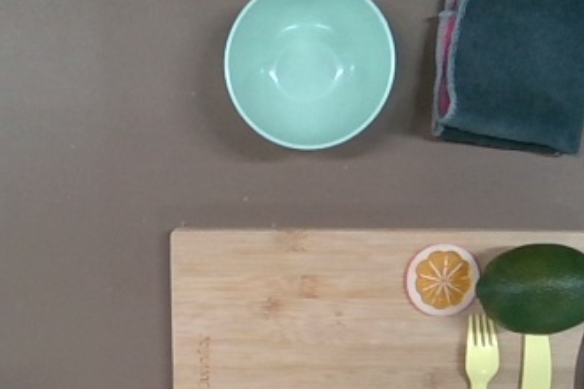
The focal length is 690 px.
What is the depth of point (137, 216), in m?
0.56
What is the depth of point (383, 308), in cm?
55.1
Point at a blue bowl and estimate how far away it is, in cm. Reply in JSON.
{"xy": [308, 50], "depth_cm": 52.6}
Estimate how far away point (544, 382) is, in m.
0.55
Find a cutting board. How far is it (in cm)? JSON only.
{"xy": [317, 386], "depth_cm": 56.5}
